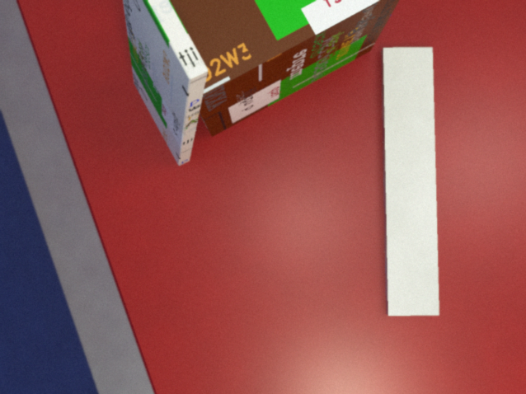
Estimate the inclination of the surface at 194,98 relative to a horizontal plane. 90 degrees
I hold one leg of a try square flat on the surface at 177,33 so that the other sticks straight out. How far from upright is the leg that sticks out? 11 degrees
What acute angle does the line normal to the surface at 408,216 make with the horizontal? 90 degrees
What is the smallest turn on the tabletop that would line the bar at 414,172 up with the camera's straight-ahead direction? 1 degree
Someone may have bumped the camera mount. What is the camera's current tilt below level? 86 degrees
